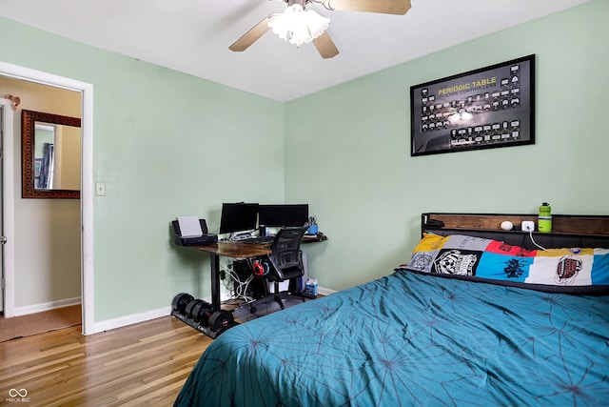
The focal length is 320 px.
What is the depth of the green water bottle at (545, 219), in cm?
222.7
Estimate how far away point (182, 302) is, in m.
3.203
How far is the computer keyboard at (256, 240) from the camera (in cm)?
342.4
